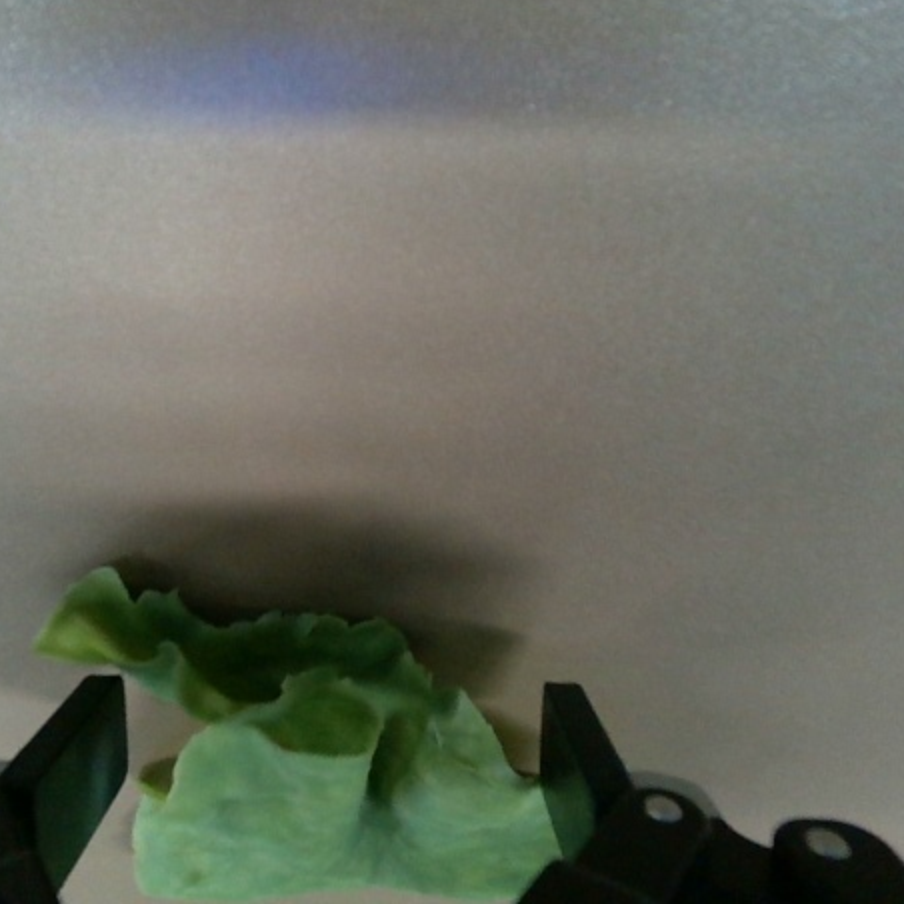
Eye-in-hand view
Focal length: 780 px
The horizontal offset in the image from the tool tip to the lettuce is 0.3 cm right.
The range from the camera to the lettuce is 13.1 cm.
